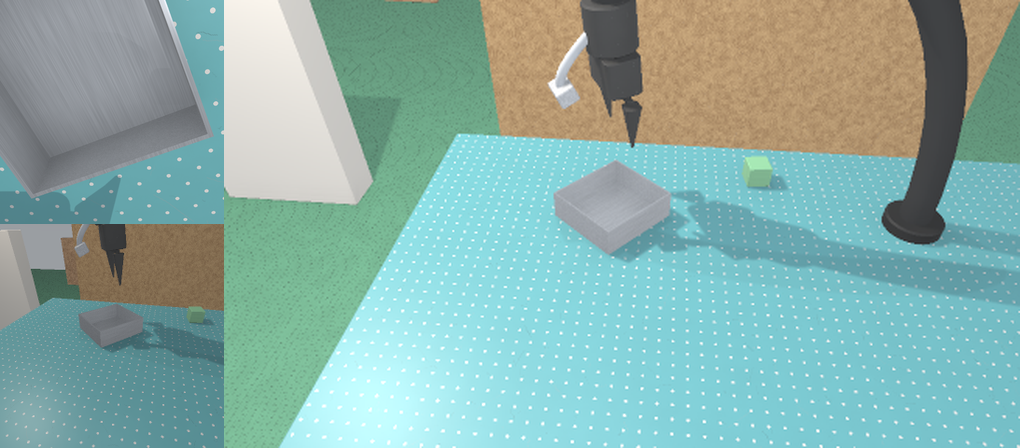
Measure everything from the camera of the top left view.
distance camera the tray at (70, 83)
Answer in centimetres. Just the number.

21.1

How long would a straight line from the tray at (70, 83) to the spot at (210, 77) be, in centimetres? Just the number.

9.9

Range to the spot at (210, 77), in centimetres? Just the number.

20.4

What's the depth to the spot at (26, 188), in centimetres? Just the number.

20.0

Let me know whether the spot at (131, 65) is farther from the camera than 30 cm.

no

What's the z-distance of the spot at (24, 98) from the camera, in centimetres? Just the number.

21.9

